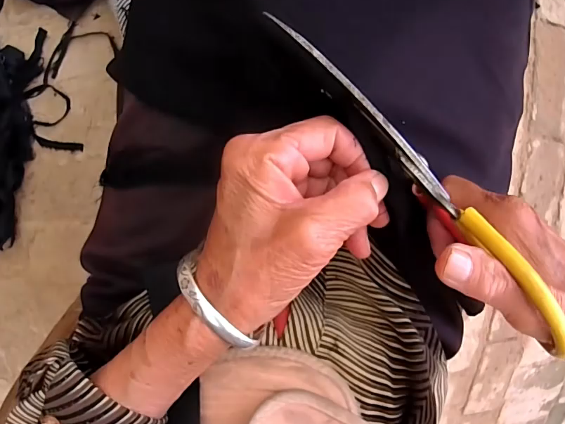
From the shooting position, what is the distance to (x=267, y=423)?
0.24m

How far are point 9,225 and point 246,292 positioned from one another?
2.258ft

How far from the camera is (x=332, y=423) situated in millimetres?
264

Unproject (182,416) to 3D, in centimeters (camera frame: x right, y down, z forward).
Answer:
(-6.5, 13.0, 25.1)

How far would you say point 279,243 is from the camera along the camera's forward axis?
0.18 metres

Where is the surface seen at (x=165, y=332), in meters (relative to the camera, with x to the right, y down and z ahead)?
(-0.058, 0.058, 0.201)

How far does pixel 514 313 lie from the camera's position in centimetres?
17.1

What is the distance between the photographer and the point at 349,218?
0.19 meters

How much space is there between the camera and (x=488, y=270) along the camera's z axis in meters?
0.17

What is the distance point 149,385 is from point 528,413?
49.50 inches

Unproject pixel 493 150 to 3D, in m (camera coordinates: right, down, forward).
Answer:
(0.147, -0.047, 0.278)

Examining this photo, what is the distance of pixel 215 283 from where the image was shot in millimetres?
191

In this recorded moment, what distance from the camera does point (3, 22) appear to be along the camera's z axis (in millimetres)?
600

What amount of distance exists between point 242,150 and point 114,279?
7.08 inches

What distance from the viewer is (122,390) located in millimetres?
209
